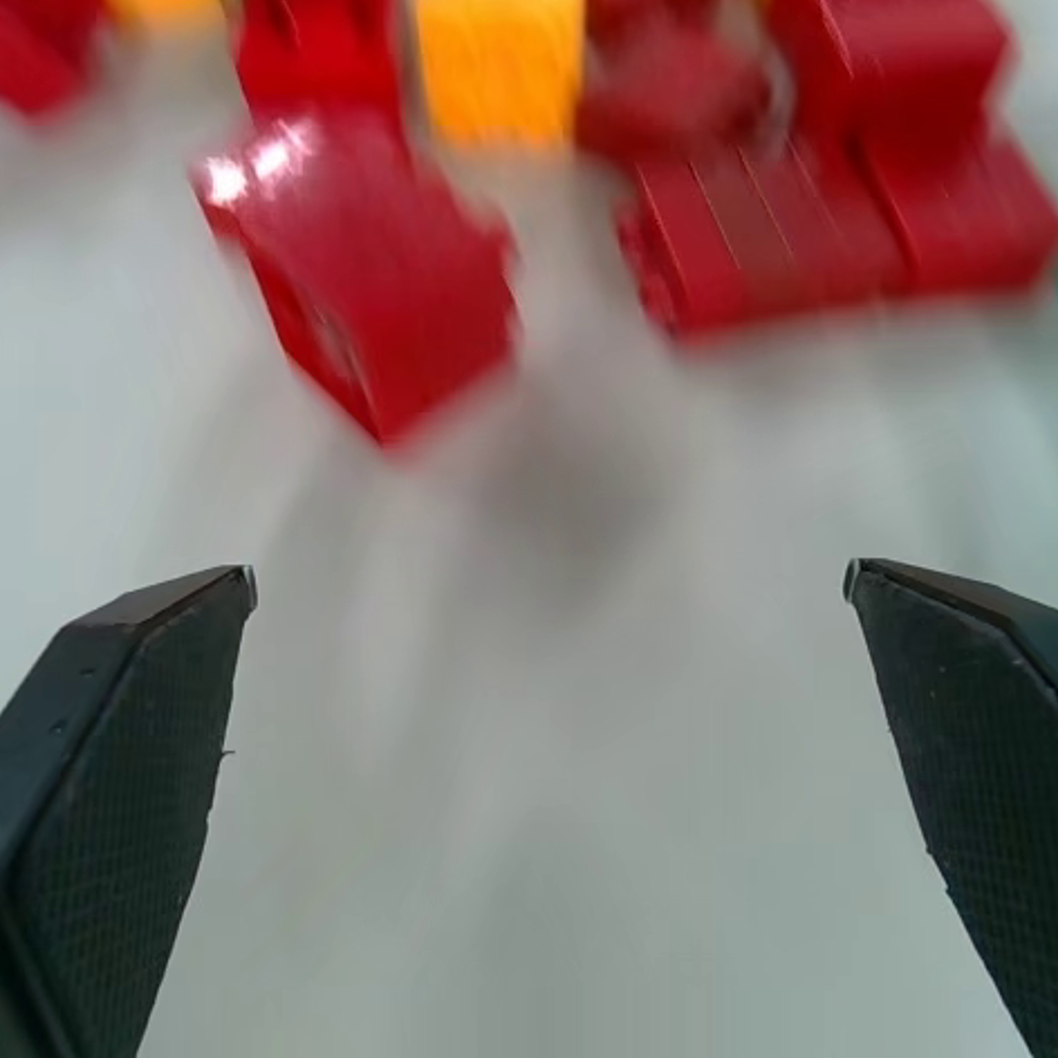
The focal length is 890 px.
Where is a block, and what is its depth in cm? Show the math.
Pixel: (498, 43)
Edges: (420, 63), (581, 63)
Span in pixels = 581 - 420 = 161 px
Physical span: about 3.2 cm
Depth = focal length * physical span / span in pixels = 890 * 3.2 / 161 = 17.7 cm
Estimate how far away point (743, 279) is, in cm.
15.9
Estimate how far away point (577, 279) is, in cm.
17.7
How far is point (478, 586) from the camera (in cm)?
14.9
